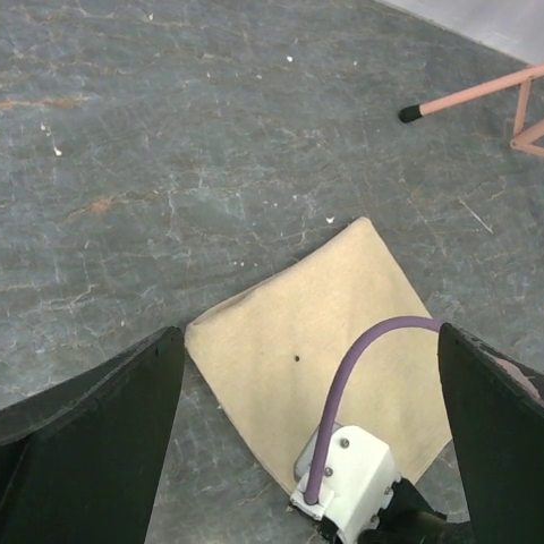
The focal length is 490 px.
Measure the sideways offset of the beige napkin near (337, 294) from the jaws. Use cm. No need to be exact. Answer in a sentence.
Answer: Lining my fingers up with the beige napkin near (337, 294) takes a sideways move of 3 cm to the right.
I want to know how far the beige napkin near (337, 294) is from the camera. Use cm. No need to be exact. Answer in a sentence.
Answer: The beige napkin near (337, 294) has a depth from the camera of 51 cm.
